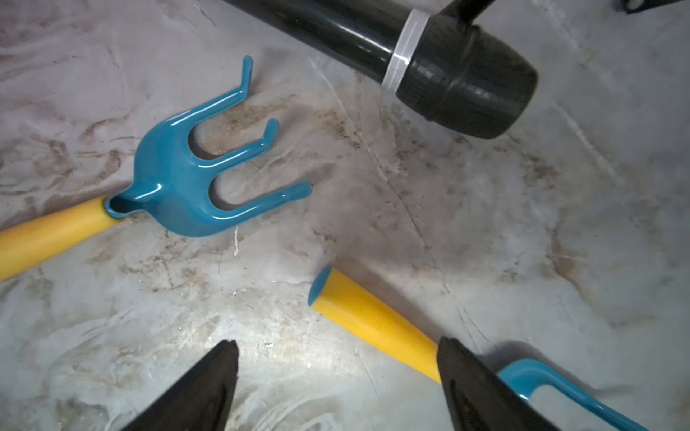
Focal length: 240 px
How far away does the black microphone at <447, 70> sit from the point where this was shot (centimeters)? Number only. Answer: 11.6
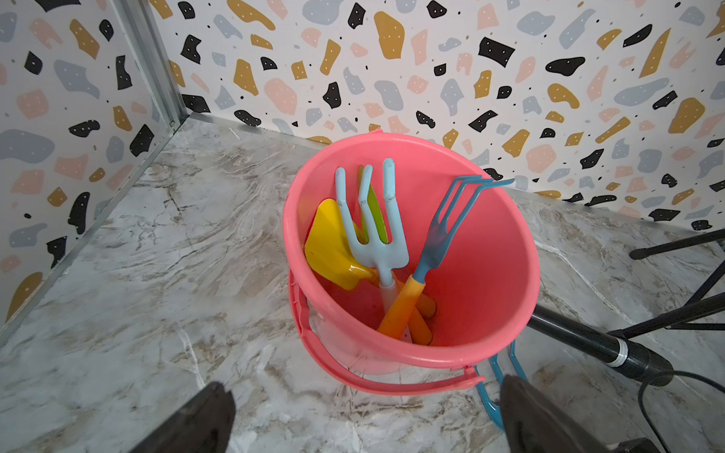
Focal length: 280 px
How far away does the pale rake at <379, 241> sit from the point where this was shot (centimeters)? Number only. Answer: 26.1
